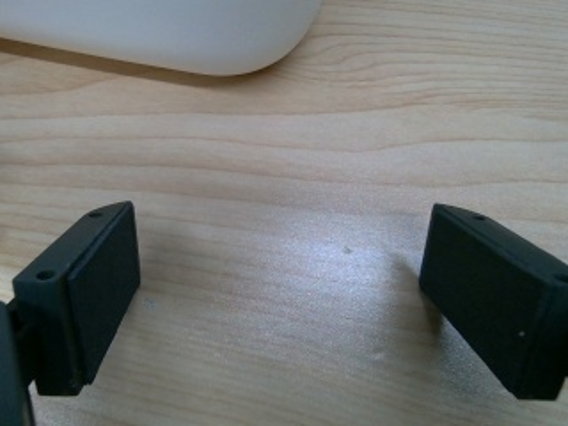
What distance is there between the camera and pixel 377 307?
3.95 inches

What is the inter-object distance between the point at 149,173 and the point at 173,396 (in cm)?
6.3

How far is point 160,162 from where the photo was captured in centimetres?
11.6

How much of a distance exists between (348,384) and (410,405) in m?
0.014

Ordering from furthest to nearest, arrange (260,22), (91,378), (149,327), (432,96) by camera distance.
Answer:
(432,96), (260,22), (149,327), (91,378)

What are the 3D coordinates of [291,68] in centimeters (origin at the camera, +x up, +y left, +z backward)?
(5.2, -0.2, -13.9)

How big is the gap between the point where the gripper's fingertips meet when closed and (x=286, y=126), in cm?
3.7

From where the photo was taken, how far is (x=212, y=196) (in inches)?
4.39

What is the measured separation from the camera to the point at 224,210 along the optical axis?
4.31 inches

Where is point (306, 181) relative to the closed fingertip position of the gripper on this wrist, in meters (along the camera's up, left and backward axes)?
(0.016, -0.008, -0.003)

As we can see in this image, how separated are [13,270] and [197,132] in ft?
0.217

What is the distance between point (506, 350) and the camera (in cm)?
6.7

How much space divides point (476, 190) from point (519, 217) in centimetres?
1.3

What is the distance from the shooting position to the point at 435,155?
12.5cm

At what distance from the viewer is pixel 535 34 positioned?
0.157 metres

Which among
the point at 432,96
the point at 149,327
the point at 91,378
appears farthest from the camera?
the point at 432,96

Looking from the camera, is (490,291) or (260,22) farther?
(260,22)

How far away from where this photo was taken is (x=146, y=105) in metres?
0.125

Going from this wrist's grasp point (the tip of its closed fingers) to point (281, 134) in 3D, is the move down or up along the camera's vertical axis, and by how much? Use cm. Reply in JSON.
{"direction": "up", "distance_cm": 3.2}

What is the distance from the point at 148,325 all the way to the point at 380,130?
92mm

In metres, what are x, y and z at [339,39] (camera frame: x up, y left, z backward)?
(0.065, -0.021, -0.148)

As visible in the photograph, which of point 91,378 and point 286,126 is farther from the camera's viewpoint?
point 286,126

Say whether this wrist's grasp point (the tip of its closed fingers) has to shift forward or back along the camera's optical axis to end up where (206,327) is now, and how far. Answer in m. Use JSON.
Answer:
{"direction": "back", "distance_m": 0.019}

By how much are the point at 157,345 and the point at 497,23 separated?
0.169 metres

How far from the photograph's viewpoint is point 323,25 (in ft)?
0.497

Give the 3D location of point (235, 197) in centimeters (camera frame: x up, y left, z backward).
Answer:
(0.4, 1.4, -11.2)

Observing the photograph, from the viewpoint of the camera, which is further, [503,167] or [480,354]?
[503,167]
